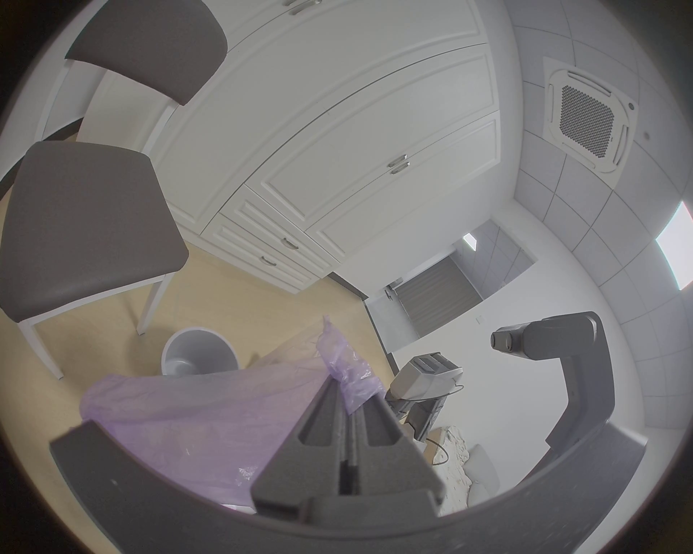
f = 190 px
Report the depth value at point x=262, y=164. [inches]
25.3in from the camera.
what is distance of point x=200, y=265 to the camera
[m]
Around 0.788m.
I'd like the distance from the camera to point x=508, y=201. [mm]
It's 2154mm away.
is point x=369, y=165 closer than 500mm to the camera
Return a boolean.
False
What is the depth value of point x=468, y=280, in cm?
Somewhere near 595.8cm.
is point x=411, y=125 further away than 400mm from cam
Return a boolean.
True
